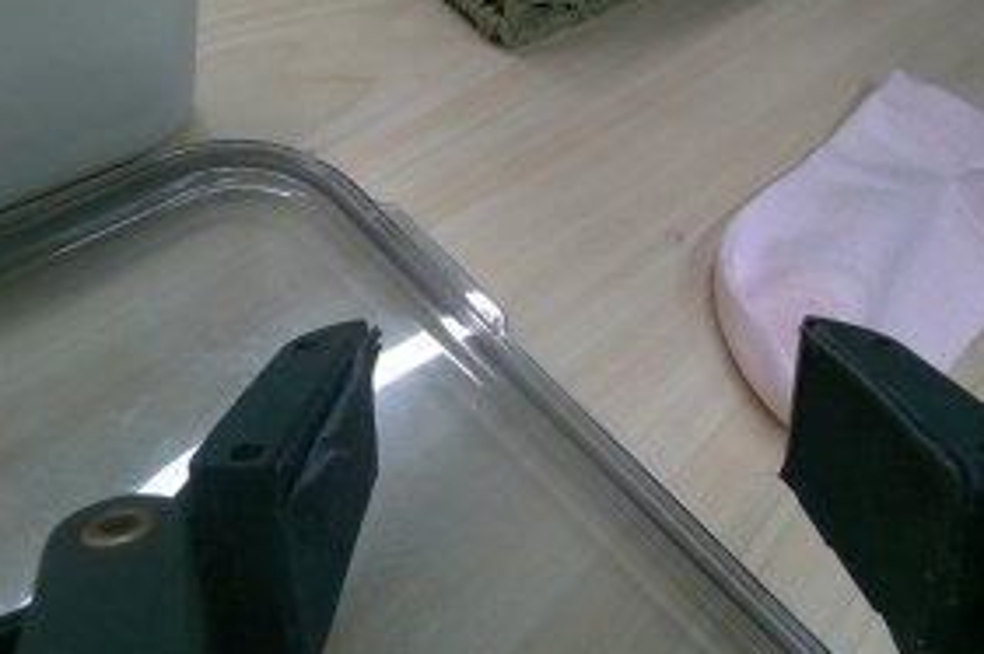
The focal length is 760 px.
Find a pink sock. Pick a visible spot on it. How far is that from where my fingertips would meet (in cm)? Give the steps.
Where the fingertips would meet: pixel (577, 375), depth ≈ 11.4 cm
Pink sock: pixel (915, 225), depth ≈ 24.3 cm
Forward = object depth − fingertip depth = 24.3 − 11.4 = 12.9 cm
Right of the fingertips ≈ 12.0 cm
Down from the fingertips ≈ -4.0 cm
Distance = √(forward² + right² + down²) = √(12.9² + 12.0² + (-4.0)²) = 18.1 cm
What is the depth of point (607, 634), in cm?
14.3
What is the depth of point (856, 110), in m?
0.272
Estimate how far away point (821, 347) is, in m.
0.094
